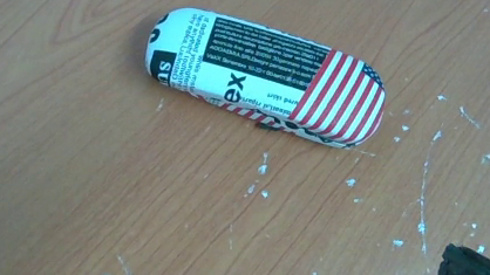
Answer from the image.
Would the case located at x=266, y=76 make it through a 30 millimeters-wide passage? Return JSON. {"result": false}
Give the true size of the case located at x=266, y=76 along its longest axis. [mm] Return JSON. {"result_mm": 160}
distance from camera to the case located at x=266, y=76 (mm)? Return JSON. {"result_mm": 287}
